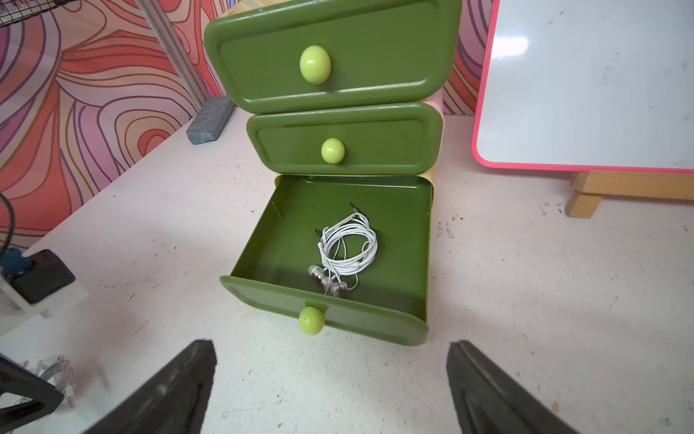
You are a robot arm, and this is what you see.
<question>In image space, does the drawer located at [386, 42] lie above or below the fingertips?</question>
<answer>above</answer>
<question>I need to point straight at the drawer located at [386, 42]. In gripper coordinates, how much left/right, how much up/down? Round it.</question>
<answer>right by 0.04 m, then up by 0.12 m</answer>
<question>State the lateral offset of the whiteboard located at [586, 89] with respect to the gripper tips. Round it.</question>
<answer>right by 0.24 m</answer>
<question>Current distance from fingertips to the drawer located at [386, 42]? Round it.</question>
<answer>0.20 m</answer>
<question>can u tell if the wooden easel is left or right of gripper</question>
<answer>right</answer>
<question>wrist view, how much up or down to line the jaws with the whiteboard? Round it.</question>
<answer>up by 0.09 m</answer>
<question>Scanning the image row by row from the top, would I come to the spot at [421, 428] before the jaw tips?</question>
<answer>no</answer>
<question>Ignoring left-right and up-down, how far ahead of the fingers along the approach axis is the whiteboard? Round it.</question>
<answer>0.19 m</answer>
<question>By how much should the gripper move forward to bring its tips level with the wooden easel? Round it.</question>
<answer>0.17 m</answer>
